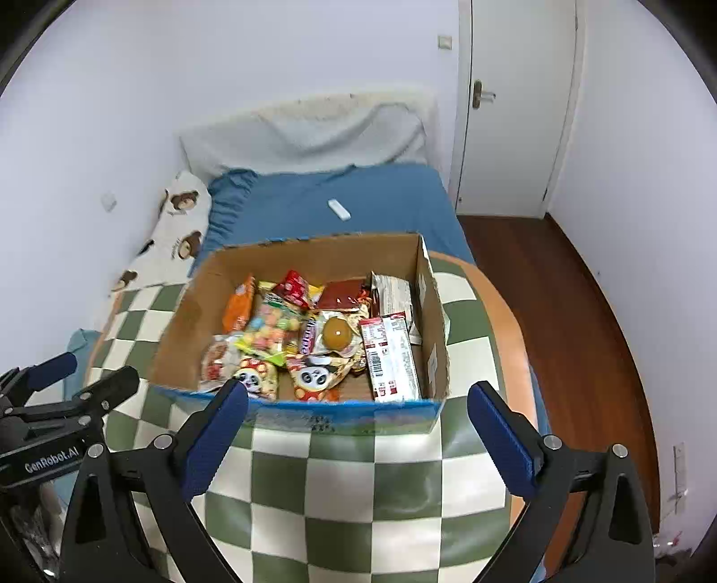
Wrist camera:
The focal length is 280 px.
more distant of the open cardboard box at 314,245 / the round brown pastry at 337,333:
the open cardboard box
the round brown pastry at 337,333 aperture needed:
37 millimetres
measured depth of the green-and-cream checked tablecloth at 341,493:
249 millimetres
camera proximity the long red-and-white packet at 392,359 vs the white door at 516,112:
the long red-and-white packet
